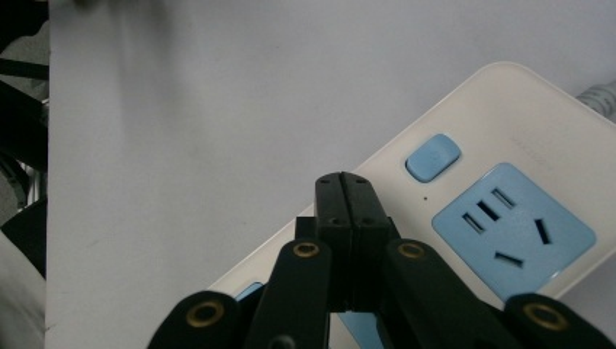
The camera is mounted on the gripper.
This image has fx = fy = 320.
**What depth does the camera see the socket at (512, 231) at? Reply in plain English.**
The socket at (512, 231) is at a depth of 98 millimeters.

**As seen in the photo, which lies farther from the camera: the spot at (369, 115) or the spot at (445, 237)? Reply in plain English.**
Of the spot at (369, 115) and the spot at (445, 237), the more distant from the viewpoint is the spot at (369, 115).

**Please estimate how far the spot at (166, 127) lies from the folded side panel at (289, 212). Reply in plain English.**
I can't answer that: there isn't a folded side panel in the photo.

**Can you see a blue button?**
Yes

